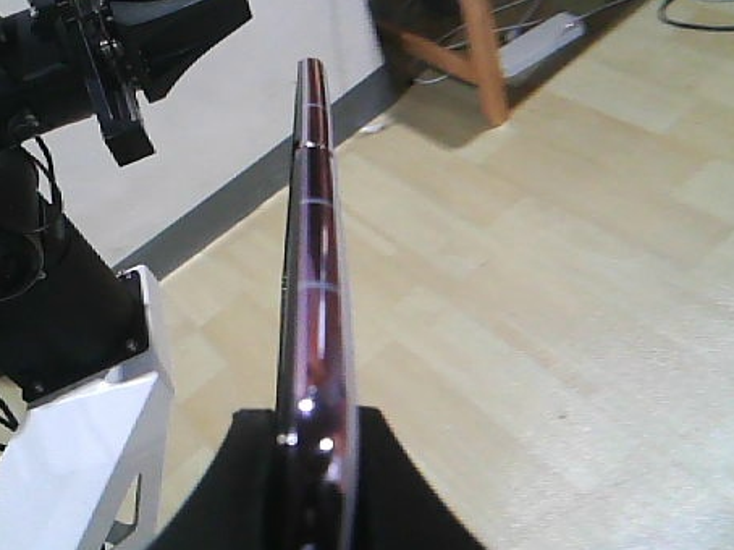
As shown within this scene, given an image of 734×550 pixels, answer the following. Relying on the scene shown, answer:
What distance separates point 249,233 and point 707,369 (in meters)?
0.94

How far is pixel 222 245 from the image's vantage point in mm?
1755

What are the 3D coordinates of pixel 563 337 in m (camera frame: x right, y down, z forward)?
(0.325, 0.104, 1.362)

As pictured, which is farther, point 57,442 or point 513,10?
point 513,10

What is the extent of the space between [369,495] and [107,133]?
1.091ft

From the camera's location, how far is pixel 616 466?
47.10 inches

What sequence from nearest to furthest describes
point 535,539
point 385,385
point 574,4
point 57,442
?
1. point 57,442
2. point 535,539
3. point 385,385
4. point 574,4

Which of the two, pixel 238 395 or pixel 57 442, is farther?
pixel 238 395

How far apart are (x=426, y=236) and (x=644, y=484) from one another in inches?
24.78

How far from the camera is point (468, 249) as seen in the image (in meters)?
1.55

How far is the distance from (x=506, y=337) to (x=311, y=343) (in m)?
1.31

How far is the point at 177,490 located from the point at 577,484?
66.0 centimetres

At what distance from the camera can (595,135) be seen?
164.9cm

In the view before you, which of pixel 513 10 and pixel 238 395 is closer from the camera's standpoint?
pixel 238 395

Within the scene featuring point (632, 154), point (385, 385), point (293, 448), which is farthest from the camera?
point (632, 154)

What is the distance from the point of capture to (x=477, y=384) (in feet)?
4.42

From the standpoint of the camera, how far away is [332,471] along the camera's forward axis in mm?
95

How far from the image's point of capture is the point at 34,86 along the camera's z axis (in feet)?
1.31

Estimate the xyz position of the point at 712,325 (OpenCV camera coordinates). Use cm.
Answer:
(53.7, 8.0, 130.3)

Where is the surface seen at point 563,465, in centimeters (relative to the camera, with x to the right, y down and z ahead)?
(29.0, 28.3, 121.9)

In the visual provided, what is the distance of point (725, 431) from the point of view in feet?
3.90

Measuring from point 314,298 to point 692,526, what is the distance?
3.754 feet

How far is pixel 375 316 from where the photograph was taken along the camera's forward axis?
4.922 feet
